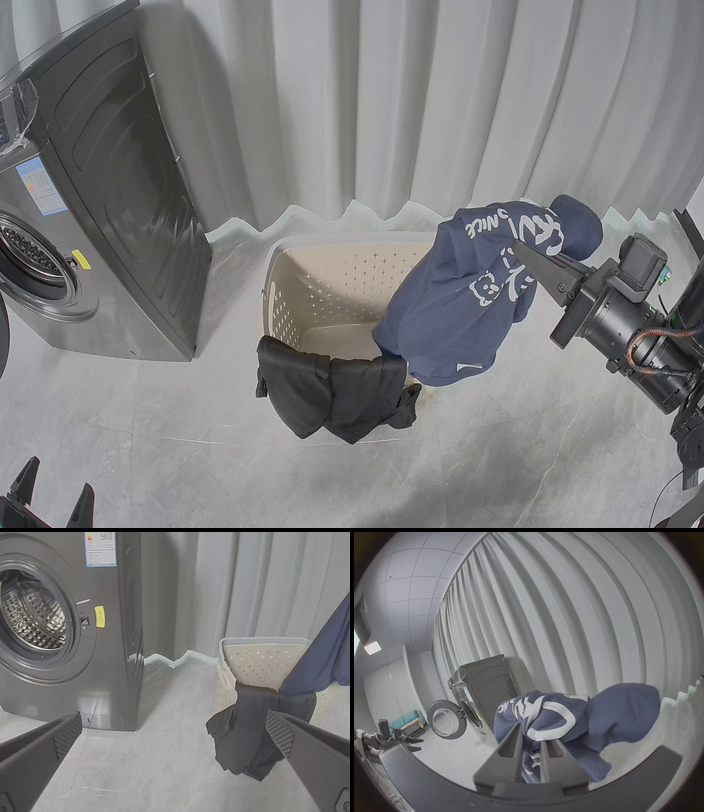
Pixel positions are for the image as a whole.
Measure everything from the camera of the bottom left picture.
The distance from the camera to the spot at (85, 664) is 55 centimetres.
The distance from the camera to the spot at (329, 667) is 45 centimetres.
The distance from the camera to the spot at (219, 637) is 108 centimetres.
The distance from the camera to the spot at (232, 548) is 77 centimetres.
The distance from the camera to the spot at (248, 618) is 101 centimetres.
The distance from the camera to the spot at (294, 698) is 48 centimetres.
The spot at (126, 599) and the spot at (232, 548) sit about 63 centimetres from each other.
